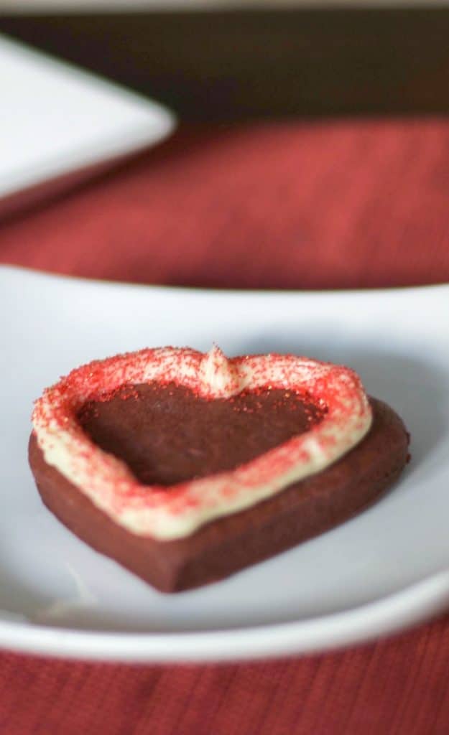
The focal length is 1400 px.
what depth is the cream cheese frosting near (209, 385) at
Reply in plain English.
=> Looks like 27.8 cm.
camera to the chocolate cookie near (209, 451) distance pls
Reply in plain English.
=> Estimated at 26.1 cm.
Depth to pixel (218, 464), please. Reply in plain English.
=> The camera is 25.7 cm from pixel (218, 464).
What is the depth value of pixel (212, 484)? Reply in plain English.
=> 24.7 cm from the camera.
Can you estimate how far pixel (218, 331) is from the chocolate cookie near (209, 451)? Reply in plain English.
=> Best guess: 6.7 cm.
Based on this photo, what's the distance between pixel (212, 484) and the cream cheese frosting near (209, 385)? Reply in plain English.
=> It's about 3.5 cm.
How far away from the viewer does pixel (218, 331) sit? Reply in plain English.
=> The camera is 32.4 cm from pixel (218, 331).
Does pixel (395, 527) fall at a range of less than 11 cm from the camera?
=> No
